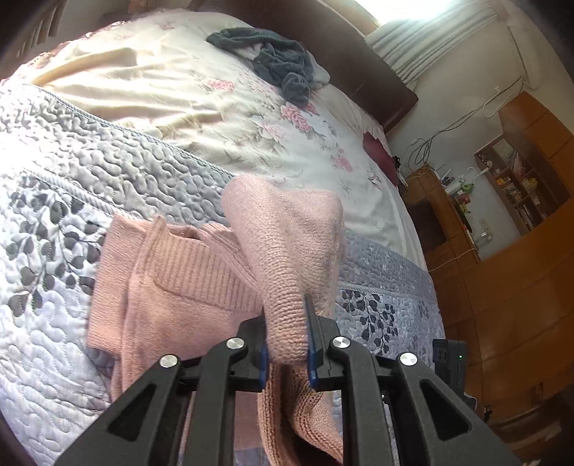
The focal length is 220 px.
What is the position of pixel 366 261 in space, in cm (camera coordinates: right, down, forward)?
(20.2, 4.6, 53.5)

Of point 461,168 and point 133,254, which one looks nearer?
point 133,254

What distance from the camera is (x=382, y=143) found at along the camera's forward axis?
125.1 cm

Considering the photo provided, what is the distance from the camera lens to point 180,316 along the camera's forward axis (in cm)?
21.4

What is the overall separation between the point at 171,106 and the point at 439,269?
2.00 meters

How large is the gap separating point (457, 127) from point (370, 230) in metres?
1.98

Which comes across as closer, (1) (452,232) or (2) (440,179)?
(1) (452,232)

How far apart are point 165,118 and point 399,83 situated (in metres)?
1.67

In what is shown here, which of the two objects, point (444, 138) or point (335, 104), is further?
point (444, 138)

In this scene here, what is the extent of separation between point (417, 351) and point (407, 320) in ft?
0.33

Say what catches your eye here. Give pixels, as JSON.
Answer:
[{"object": "grey quilted bedspread", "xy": [47, 280]}, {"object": "pink knit sweater", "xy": [287, 258]}]

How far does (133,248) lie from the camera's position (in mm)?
197

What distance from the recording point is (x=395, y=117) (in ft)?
4.63

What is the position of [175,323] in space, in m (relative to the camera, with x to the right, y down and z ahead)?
(-0.119, 0.086, 0.204)

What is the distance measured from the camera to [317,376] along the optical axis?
65 mm

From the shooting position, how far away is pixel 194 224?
0.31 m

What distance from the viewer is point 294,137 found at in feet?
2.05

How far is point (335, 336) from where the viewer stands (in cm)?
8.5
